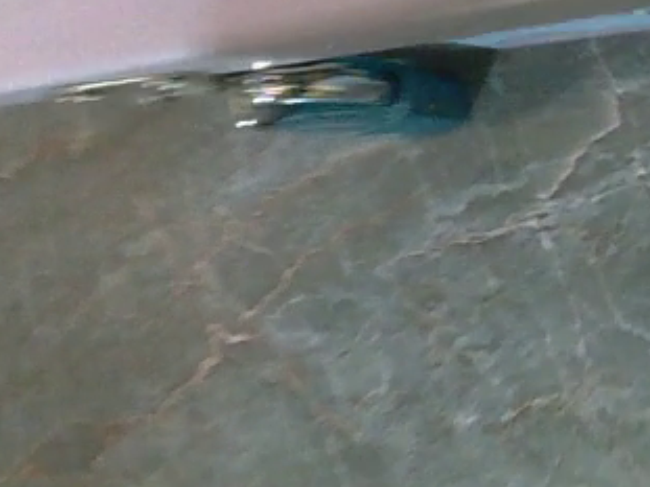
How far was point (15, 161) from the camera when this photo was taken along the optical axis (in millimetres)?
238

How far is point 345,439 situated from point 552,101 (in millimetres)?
80

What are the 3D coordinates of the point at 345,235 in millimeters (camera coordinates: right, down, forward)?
(4, -2, 157)

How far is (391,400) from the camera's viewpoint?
156 mm

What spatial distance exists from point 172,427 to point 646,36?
0.482ft

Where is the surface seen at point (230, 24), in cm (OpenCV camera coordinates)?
(-0.7, -1.6, 6.1)

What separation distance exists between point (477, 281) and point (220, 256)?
0.066 m

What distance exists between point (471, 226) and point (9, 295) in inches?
6.81

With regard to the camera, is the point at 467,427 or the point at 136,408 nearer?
the point at 467,427

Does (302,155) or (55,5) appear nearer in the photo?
(55,5)

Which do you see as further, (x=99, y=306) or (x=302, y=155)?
(x=99, y=306)

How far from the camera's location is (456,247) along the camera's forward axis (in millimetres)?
140

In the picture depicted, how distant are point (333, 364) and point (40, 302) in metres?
0.117

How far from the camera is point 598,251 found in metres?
0.123

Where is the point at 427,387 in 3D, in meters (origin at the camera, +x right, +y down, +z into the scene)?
(0.019, 0.026, 0.149)

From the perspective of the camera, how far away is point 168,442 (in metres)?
0.209

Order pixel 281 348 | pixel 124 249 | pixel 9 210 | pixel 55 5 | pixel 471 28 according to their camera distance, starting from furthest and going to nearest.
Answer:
pixel 9 210, pixel 124 249, pixel 281 348, pixel 55 5, pixel 471 28

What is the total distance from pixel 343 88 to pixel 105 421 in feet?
0.510

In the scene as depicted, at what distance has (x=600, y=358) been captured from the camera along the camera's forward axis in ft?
0.411

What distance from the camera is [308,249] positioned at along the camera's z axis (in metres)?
0.164

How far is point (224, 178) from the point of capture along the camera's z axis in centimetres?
17.7

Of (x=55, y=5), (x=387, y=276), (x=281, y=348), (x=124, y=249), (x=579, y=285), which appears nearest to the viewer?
(x=55, y=5)

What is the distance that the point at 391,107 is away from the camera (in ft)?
0.379
